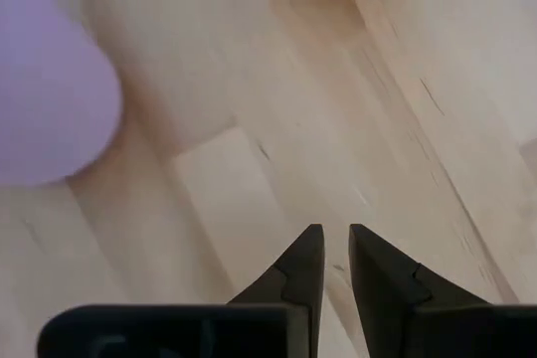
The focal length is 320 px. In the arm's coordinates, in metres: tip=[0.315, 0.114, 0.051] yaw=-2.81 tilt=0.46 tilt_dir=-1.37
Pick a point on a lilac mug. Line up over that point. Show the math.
Lilac mug: at (49, 94)
Spot straight below the gripper: (321, 228)
Offset right in the image ≈ -0.140 m
Offset up in the image ≈ 0.067 m
Image right, in the arm's axes = (cos(yaw), sin(yaw)) = (cos(-2.81), sin(-2.81)) = (-0.946, -0.326)
Image up, in the arm's axes = (-sin(yaw), cos(yaw)) = (0.326, -0.946)
Move = offset right * image right + offset up * image up = -0.140 * (-0.946, -0.326) + 0.067 * (0.326, -0.946) = (0.154, -0.018) m
Goal = tip + move = (0.315, 0.114) + (0.154, -0.018) = (0.469, 0.096) m
Length of the move = sqrt(0.154^2 + (-0.018)^2) = 0.155 m
Already lined up (within 0.02 m)? 0.155 >= 0.02, so no
